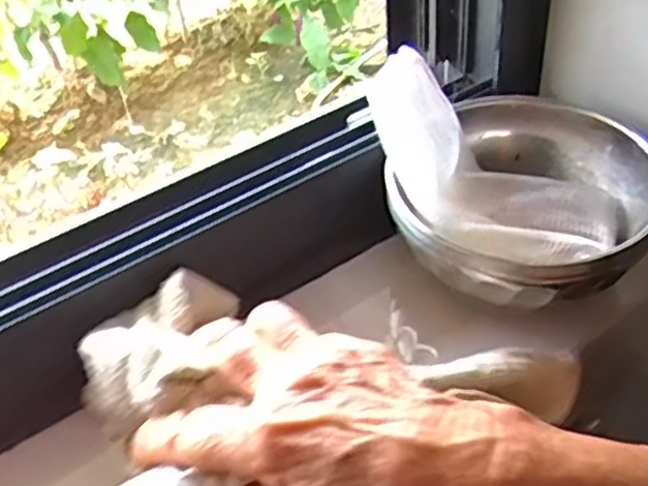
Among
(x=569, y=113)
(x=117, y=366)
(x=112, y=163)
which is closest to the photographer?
(x=117, y=366)

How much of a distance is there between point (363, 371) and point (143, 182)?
2.46 m

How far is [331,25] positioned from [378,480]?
102.67 inches

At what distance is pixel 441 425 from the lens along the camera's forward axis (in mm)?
261

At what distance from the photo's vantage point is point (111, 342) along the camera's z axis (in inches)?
12.47

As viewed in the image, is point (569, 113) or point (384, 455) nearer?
point (384, 455)

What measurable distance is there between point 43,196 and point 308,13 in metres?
1.14

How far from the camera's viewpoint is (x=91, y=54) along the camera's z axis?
9.138 ft

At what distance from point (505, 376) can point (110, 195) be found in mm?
2438

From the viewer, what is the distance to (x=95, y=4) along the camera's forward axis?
2.71m

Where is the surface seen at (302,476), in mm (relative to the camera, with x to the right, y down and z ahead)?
(-7, 81, 260)

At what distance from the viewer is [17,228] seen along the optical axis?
2556 mm

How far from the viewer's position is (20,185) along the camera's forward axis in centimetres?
258.2

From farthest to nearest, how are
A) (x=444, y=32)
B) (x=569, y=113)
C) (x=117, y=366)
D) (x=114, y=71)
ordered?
(x=114, y=71), (x=444, y=32), (x=569, y=113), (x=117, y=366)

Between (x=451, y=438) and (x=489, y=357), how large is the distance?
0.08 meters

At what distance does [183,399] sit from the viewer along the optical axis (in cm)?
29.9

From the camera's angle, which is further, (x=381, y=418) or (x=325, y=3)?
(x=325, y=3)

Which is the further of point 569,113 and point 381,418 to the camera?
point 569,113

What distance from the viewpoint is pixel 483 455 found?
252 millimetres

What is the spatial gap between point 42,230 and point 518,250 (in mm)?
2297

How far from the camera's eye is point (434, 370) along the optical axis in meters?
0.33

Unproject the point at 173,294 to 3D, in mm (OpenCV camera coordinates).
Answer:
(-68, 23, 340)

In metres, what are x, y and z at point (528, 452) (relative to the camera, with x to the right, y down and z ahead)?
(0.070, 0.071, 0.254)
